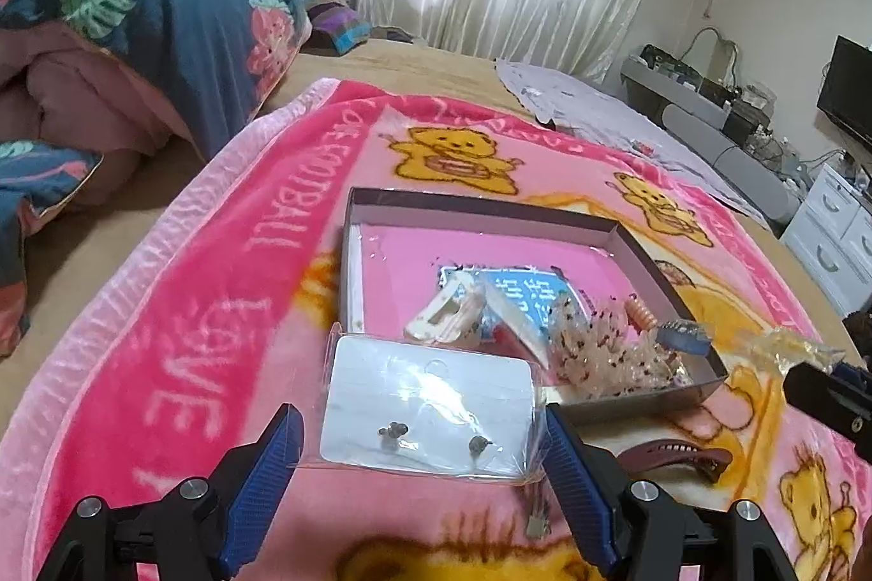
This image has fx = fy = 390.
What's the range from the camera to the white earring card? -> Roughly 5 in
Which is closest to the camera between the pink teddy-bear blanket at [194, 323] and the maroon hair clip at [673, 455]? -> The maroon hair clip
Now determine: the cream hair clip at [450, 312] or the shallow grey box, which is farther from the camera? -> The shallow grey box
